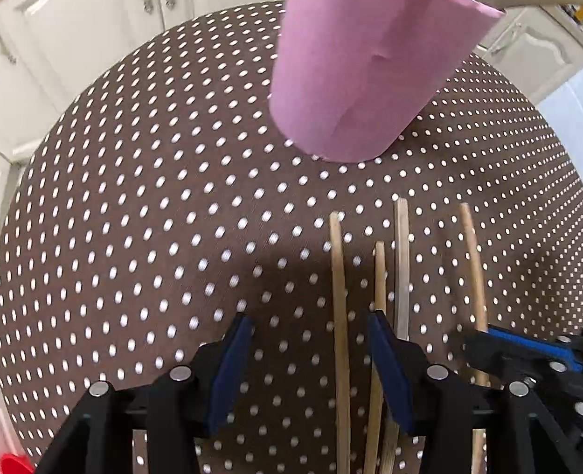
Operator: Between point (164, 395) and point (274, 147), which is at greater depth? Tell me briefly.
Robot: It's point (274, 147).
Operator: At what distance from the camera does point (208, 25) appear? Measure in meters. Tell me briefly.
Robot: About 0.17 metres from the camera.
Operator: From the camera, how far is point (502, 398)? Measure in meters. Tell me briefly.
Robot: Point (502, 398) sits about 0.06 metres away.
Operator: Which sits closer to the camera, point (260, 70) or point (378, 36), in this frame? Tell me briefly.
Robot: It looks like point (378, 36) is nearer.
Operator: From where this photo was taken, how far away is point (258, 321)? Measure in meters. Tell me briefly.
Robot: Maybe 0.12 metres.
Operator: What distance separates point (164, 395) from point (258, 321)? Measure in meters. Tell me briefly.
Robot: About 0.06 metres apart.
